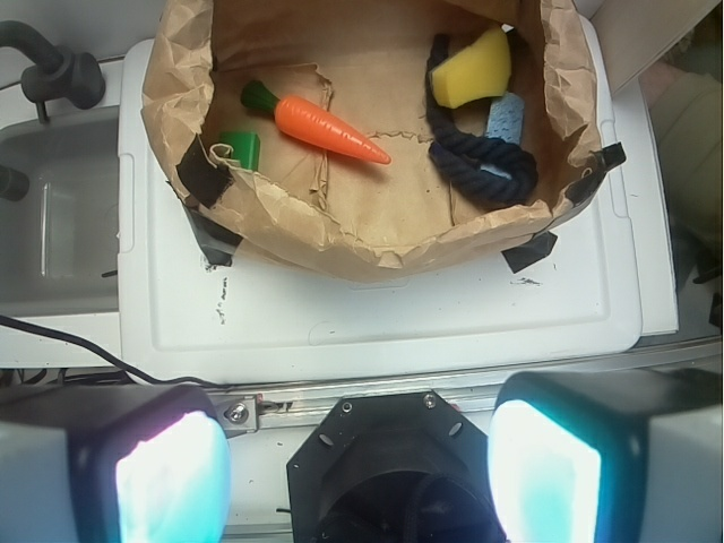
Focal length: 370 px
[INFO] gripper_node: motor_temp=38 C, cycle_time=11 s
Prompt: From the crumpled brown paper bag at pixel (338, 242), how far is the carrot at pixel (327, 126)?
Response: Approximately 142 mm.

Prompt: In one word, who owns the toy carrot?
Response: Unknown

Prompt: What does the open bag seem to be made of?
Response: Crumpled paper

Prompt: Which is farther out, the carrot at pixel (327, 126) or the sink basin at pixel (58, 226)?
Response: The sink basin is the farther one.

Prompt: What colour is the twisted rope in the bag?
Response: The rope is a very dark navy blue.

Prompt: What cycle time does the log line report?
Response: 11 s

